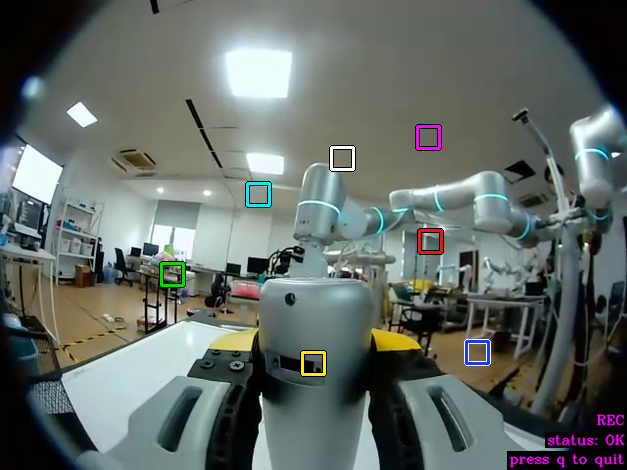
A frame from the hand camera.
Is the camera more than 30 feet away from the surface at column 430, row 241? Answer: nope
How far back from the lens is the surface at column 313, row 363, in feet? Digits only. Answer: 0.2
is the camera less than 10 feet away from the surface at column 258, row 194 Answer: nope
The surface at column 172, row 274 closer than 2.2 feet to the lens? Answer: nope
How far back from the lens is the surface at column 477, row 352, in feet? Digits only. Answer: 6.4
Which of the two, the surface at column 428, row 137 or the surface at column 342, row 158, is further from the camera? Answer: surface at column 342, row 158
